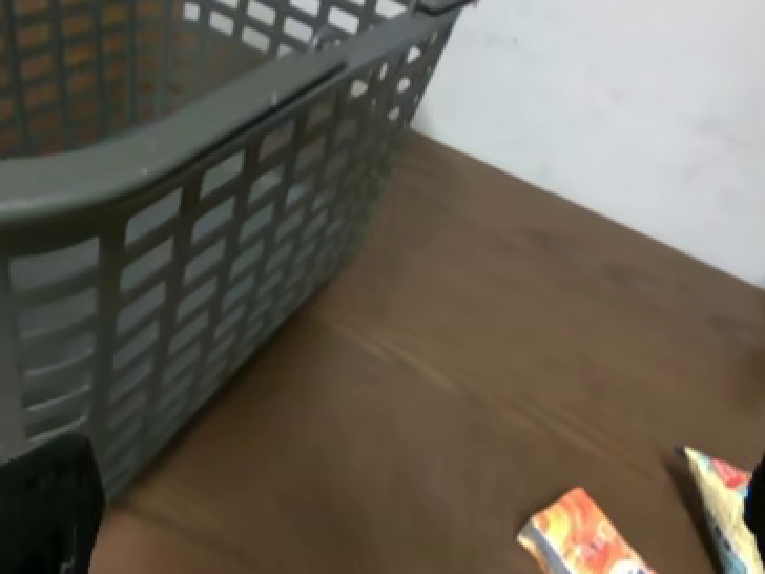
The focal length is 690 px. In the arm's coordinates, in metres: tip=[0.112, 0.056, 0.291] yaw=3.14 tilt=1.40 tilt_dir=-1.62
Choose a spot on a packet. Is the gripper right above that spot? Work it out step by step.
Packet: at (721, 482)
Going straight down, the gripper lands: below the image
Offset right in the image ~ 0.287 m
Offset up in the image ~ 0.211 m
Image right, in the arm's axes = (cos(yaw), sin(yaw)) = (cos(3.14), sin(3.14)) = (-1.000, 0.002)
Image up, in the arm's axes = (-sin(yaw), cos(yaw)) = (-0.002, -1.000)
Move = offset right * image right + offset up * image up = 0.287 * (-1.000, 0.002) + 0.211 * (-0.002, -1.000) = (-0.287, -0.210) m
Goal = tip + move = (0.112, 0.056) + (-0.287, -0.210) = (-0.175, -0.154) m
Distance to move = sqrt((-0.287)**2 + (-0.210)**2) = 0.356 m
Lined up (within 0.02 m)? 0.356 >= 0.02, so no
